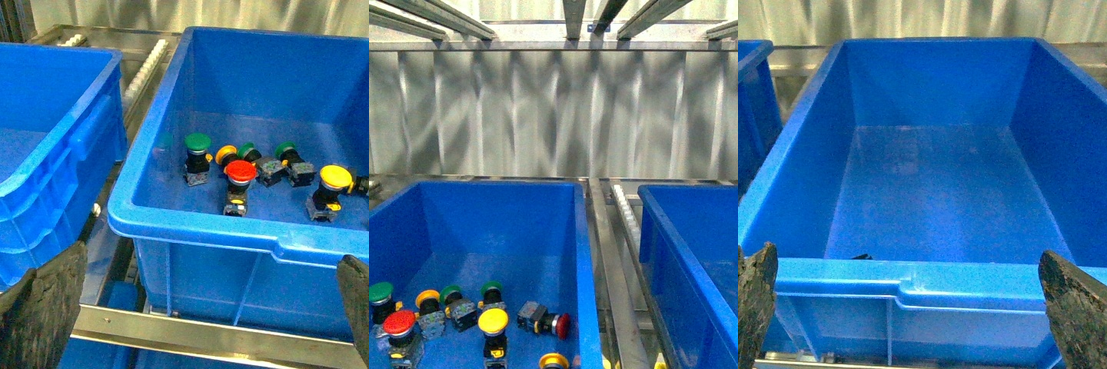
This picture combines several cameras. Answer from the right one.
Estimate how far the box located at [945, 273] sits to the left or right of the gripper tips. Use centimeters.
For the box located at [945, 273]: 2.5 cm to the right.
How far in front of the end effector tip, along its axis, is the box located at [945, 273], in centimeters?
4.4 cm ahead.
